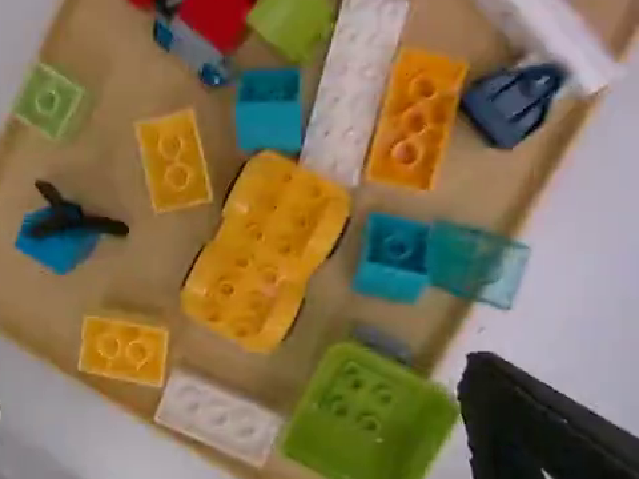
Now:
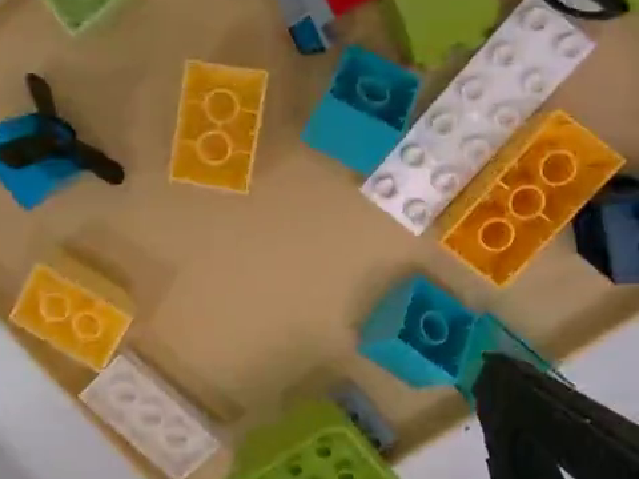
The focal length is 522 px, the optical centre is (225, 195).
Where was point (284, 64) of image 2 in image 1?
[206, 103]
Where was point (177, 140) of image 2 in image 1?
[150, 182]
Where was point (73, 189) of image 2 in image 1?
[94, 250]
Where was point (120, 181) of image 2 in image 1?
[126, 232]
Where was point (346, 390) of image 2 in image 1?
[362, 331]
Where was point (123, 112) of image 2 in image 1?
[110, 182]
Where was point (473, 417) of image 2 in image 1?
[476, 311]
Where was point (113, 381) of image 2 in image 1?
[178, 396]
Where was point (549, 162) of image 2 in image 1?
[416, 87]
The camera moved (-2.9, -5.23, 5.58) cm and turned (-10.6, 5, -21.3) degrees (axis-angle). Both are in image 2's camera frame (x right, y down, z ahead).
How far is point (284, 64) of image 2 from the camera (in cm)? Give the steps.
In image 1: (206, 103)
Lens distortion: small
Without the rotation = (206, 103) rotated by (10.6, -5, 21.3) degrees = (214, -9)
Disparity in y = -9 − 64 = -73 px
Pixels from centre = -9 − 195 = -204 px
Depth = (focal length × move down − pixels from centre × move ahead) ÷ disparity = (522 × (-5.23) − (-204) × 5.58) ÷ (-73) = (-2730.06 − (-1138.32)) ÷ (-73) = -1591.74 ÷ (-73) = 21.8 cm
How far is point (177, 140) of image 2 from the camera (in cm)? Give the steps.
In image 1: (150, 182)
Lens distortion: small
Without the rotation = (150, 182) rotated by (10.6, -5, 21.3) degrees = (130, 48)
Disparity in y = 48 − 140 = -92 px
Pixels from centre = 48 − 195 = -147 px
Depth = (focal length × move down − pixels from centre × move ahead) ÷ disparity = (522 × (-5.23) − (-147) × 5.58) ÷ (-92) = (-2730.06 − (-820.26)) ÷ (-92) = -1909.8 ÷ (-92) = 20.8 cm
